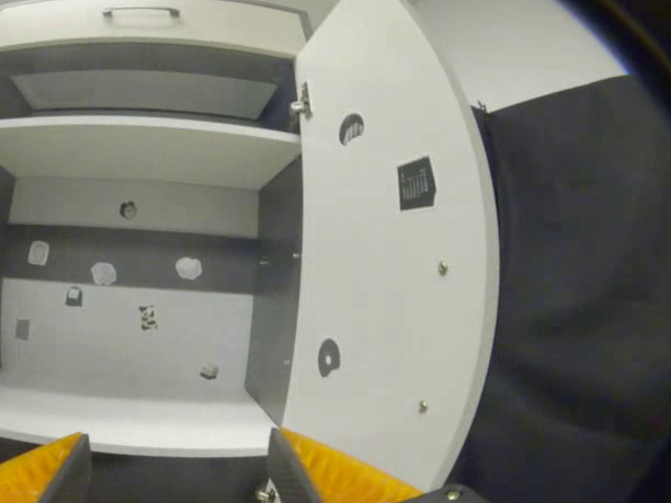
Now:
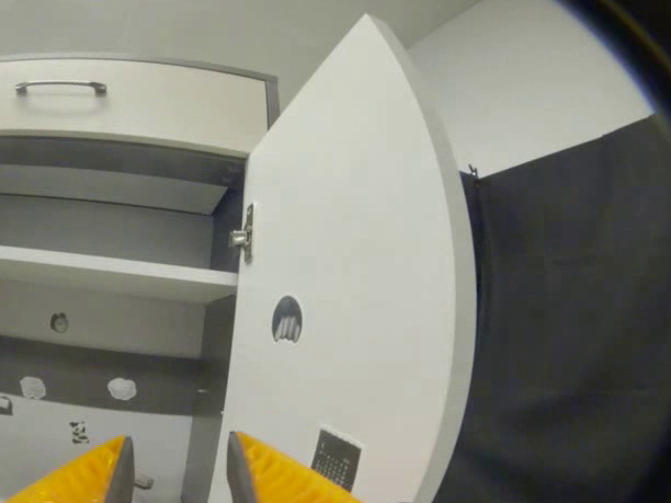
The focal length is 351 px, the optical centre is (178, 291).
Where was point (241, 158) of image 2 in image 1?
[289, 59]
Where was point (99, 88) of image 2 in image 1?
[173, 11]
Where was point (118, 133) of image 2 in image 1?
[191, 39]
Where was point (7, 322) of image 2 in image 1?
[77, 217]
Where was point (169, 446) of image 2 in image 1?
[232, 328]
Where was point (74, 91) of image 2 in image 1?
[153, 13]
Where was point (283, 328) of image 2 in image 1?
[346, 140]
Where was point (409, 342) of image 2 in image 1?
[424, 96]
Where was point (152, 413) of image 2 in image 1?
[217, 293]
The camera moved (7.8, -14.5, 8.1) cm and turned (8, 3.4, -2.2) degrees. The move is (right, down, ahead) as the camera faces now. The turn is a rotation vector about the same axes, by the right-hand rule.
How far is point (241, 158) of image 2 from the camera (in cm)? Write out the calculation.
In image 1: (289, 59)
Lens distortion: too large to triangulate
Estimated depth ≈ 36.3 cm
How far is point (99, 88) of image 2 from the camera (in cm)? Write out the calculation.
In image 1: (173, 11)
Lens distortion: too large to triangulate
Estimated depth ≈ 33.9 cm
